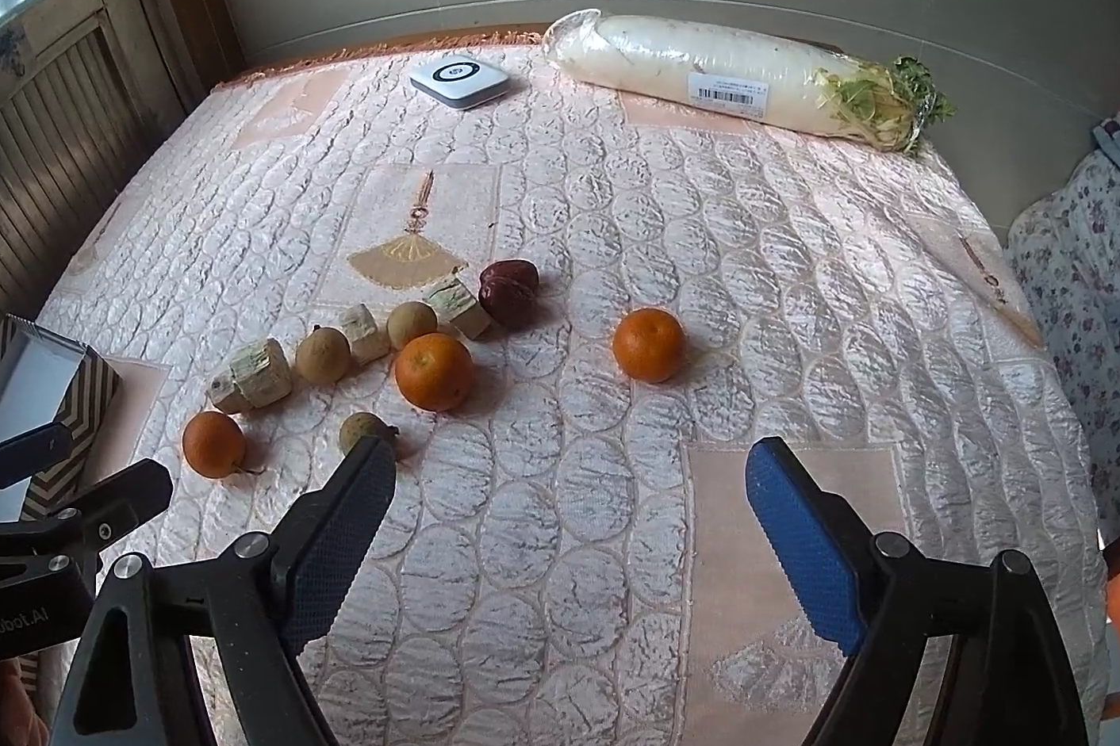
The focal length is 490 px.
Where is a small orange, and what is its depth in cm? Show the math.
Location: (648, 344)
Endpoints: (649, 307), (649, 382)
Size in the image = 382 - 307 = 75 px
Physical size ≈ 3.2 cm
Depth = focal length * physical size / size in the image = 490 * 3.2 / 75 = 20.9 cm
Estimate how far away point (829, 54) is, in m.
0.30
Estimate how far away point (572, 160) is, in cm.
32.5
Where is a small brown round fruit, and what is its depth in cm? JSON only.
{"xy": [322, 358], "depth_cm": 21.0}
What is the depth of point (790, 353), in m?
0.22
